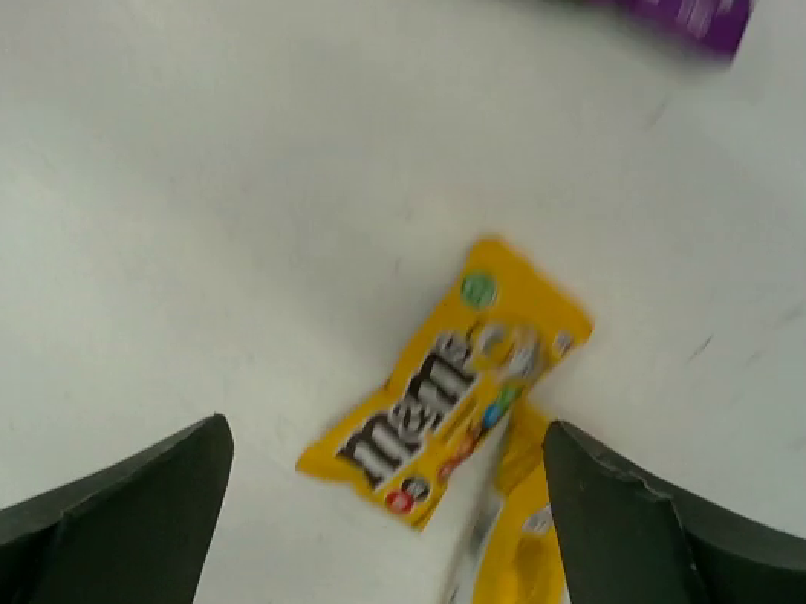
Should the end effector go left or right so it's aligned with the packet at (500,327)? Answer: right
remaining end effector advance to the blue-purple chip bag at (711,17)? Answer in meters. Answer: 0.168
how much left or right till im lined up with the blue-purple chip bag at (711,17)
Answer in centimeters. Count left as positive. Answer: -12.1
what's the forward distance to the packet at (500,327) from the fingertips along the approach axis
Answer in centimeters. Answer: 9.0
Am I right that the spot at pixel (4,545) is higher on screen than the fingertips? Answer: no
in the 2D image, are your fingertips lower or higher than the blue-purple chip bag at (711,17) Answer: lower
